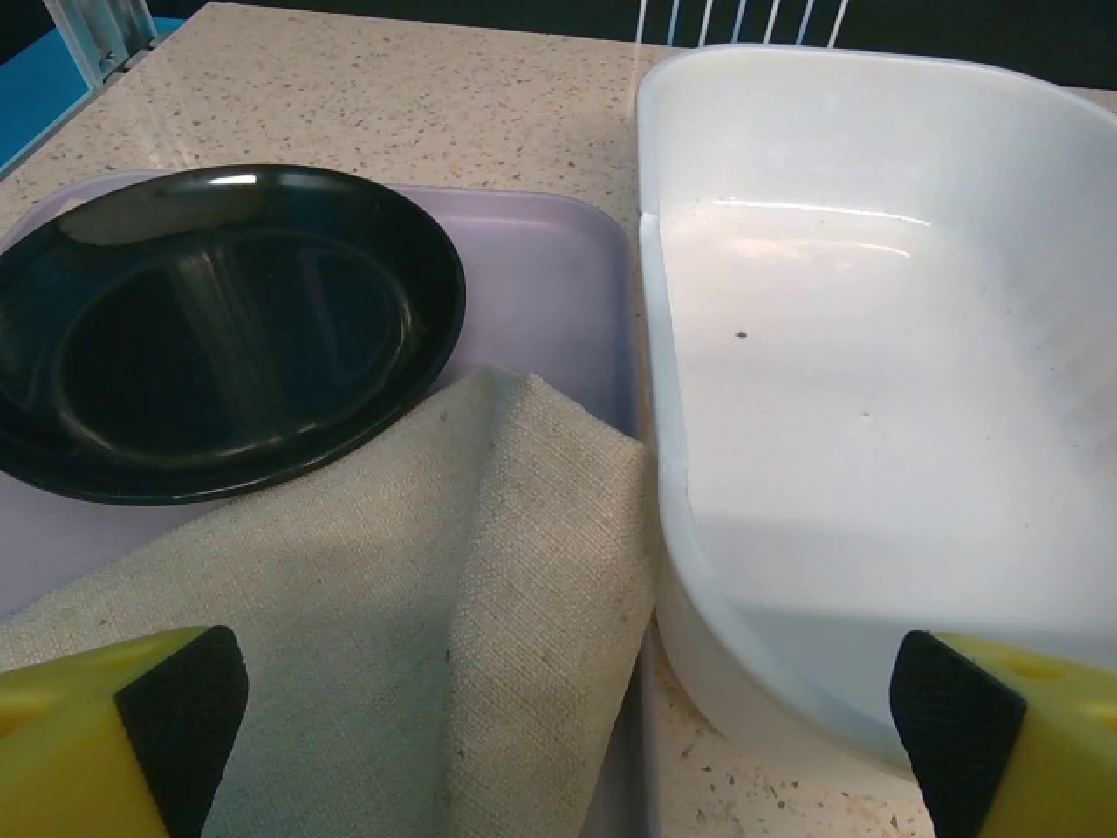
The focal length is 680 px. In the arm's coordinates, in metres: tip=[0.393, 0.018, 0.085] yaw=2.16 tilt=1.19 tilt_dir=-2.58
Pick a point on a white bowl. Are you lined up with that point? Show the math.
White bowl: at (878, 234)
Going straight down, the gripper lands at: (554, 742)
Gap right in the image ≈ 0.131 m
Gap up in the image ≈ 0.206 m
Image right, in the arm's axes = (cos(yaw), sin(yaw)) = (cos(2.16), sin(2.16)) = (-0.556, 0.831)
Image up, in the arm's axes = (-sin(yaw), cos(yaw)) = (-0.831, -0.556)
Move = gap right * image right + gap up * image up = 0.131 * (-0.556, 0.831) + 0.206 * (-0.831, -0.556) = (-0.244, -0.006) m
Goal = tip + move = (0.393, 0.018) + (-0.244, -0.006) = (0.149, 0.012) m
Length of the move = sqrt((-0.244)^2 + (-0.006)^2) = 0.244 m
Lined up (within 0.02 m)? 0.244 >= 0.02, so no
